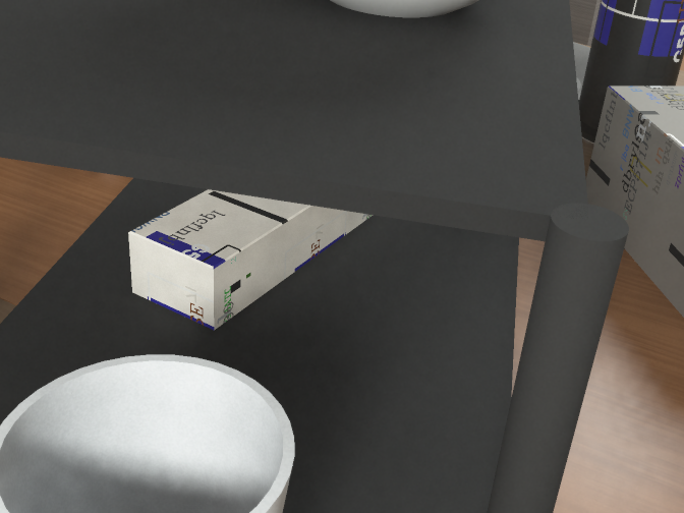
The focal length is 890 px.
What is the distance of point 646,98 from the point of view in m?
0.531

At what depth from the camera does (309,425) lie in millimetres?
374

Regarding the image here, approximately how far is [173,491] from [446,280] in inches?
9.11

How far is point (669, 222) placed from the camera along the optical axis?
48.4 centimetres

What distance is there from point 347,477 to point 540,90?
165mm

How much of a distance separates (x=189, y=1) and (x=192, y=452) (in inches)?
7.71

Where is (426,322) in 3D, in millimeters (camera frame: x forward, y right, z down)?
(444, 42, 33)

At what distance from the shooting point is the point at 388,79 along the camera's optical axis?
0.315 m

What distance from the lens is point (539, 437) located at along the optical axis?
10.30 inches

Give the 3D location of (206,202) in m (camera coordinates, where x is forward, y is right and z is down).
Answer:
(0.459, -0.069, -0.028)

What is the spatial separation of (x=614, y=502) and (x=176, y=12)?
10.44 inches

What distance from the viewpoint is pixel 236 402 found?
0.261 m

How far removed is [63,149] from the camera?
25.5 cm

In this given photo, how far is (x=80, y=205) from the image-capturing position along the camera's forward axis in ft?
1.757

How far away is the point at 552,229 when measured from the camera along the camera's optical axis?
234 mm

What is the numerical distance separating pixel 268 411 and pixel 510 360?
0.651 feet

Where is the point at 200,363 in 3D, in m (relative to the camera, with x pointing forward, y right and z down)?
(0.263, -0.041, 0.031)
